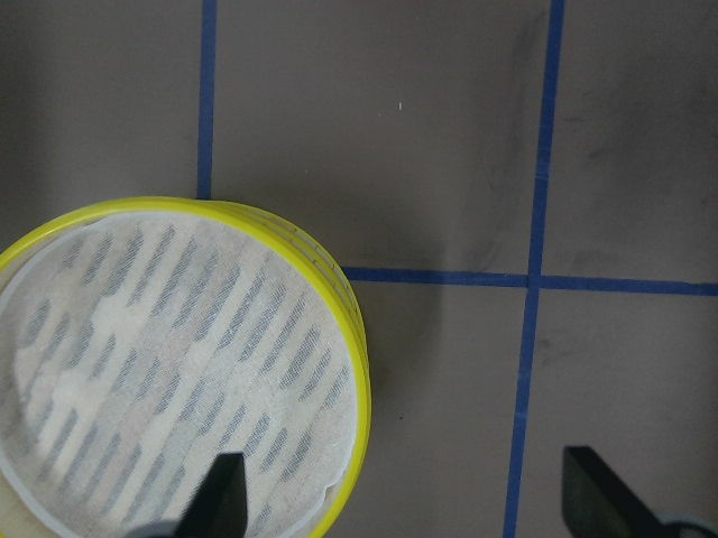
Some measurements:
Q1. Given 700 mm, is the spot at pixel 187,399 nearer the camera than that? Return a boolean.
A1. True

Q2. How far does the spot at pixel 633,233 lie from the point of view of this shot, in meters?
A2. Roughly 0.384 m.

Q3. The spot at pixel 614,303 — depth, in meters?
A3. Roughly 0.389 m.

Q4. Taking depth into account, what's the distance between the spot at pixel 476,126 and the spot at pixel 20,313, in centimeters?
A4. Roughly 31.0 cm.

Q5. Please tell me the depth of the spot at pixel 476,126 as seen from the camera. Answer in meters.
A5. Roughly 0.371 m.

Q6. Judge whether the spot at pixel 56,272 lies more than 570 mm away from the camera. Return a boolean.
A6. False

